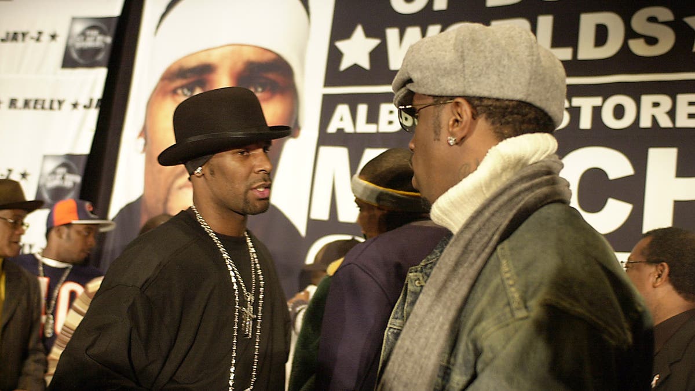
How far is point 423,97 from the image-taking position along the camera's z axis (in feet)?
4.62

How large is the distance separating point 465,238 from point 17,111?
18.7ft

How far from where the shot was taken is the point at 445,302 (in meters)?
1.20

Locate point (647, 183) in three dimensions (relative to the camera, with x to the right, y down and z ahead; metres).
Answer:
(1.96, -0.08, 4.23)

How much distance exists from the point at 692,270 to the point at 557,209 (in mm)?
2217

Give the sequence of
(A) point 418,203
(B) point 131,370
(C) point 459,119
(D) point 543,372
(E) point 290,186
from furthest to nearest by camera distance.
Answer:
1. (E) point 290,186
2. (A) point 418,203
3. (B) point 131,370
4. (C) point 459,119
5. (D) point 543,372

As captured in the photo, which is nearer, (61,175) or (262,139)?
(262,139)

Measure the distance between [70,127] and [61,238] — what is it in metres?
1.36

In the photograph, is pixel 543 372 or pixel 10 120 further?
pixel 10 120

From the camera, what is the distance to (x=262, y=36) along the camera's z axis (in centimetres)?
542

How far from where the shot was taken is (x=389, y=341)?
1483 mm

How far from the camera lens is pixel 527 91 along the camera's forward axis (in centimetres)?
125

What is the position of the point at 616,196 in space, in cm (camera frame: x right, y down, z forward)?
(178, 0, 430)

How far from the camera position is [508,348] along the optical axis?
1022 mm

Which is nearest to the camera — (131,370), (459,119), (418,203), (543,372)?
(543,372)

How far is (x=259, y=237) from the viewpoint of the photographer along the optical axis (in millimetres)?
5145

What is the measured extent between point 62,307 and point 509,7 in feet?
12.6

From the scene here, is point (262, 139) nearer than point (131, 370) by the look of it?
No

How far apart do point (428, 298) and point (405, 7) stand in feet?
13.9

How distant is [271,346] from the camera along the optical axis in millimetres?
2172

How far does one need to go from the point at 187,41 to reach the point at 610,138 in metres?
3.54

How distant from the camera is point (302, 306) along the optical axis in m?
4.18

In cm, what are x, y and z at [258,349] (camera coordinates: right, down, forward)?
(-29, 50, 210)
